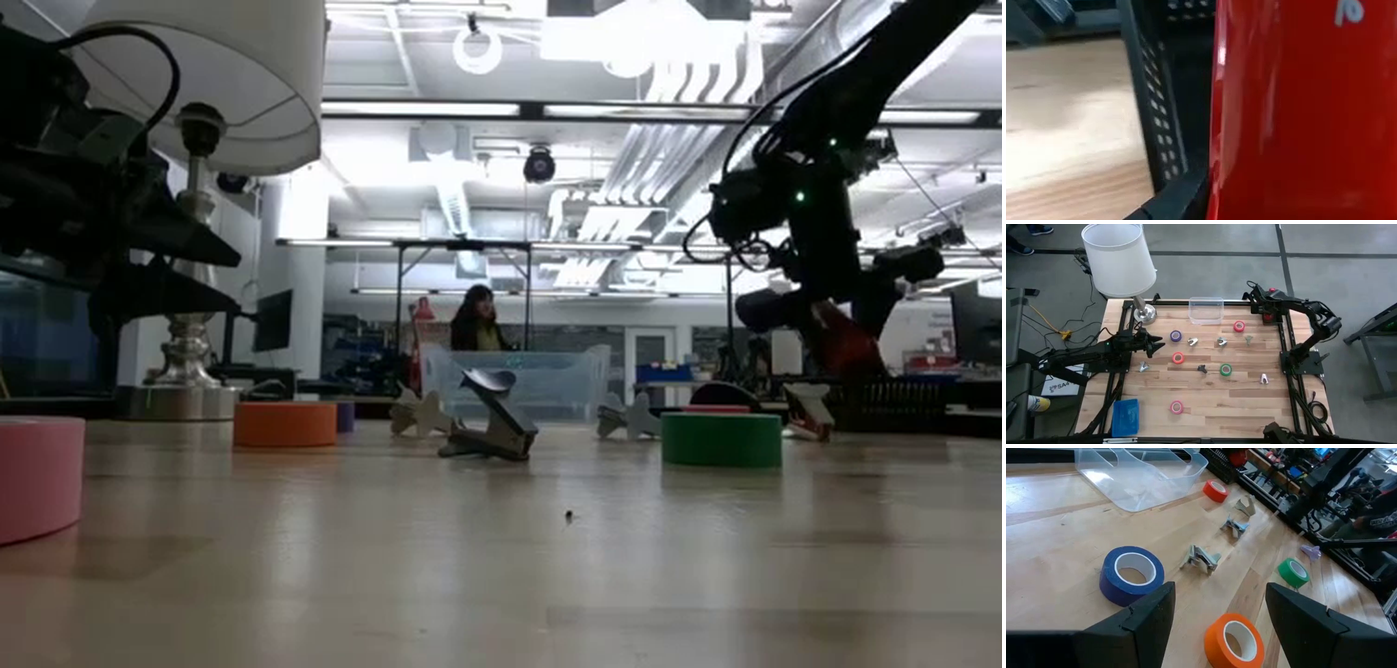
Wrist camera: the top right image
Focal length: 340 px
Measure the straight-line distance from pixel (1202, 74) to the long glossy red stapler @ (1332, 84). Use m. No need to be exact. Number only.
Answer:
0.13
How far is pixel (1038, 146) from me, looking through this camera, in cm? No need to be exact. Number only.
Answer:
16
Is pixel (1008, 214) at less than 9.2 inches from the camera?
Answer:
Yes.
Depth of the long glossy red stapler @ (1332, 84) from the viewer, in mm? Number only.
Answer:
54
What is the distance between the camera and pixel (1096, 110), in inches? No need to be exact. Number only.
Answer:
7
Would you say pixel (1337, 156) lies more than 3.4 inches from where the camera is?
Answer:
No.
